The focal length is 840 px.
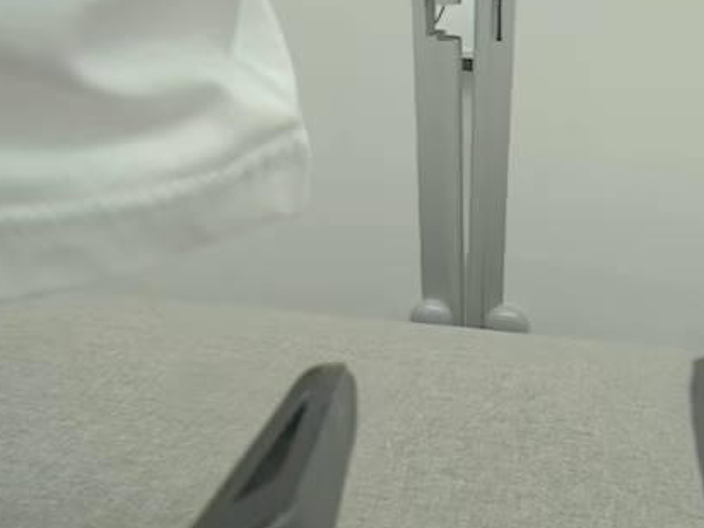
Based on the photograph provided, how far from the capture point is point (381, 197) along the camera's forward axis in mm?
738

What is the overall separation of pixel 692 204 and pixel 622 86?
11.1 cm

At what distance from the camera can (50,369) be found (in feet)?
1.33

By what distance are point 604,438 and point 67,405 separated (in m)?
0.22

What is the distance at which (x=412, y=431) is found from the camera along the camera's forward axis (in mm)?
340

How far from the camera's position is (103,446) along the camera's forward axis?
343 mm

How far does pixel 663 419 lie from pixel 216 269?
21.31 inches

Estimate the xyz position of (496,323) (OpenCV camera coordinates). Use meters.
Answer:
(0.129, 0.053, 0.743)

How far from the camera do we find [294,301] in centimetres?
80.8

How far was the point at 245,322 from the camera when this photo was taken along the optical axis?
1.497 feet

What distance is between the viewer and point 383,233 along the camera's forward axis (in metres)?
0.75

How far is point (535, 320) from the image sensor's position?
29.01 inches

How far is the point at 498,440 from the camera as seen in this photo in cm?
33.2

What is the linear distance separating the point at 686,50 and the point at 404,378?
1.263 ft

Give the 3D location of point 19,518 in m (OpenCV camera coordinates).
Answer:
(-0.113, 0.088, 0.305)

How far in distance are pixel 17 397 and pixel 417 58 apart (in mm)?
420

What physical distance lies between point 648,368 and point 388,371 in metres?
0.13

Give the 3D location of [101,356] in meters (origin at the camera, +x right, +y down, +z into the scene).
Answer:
(-0.116, 0.044, 0.417)
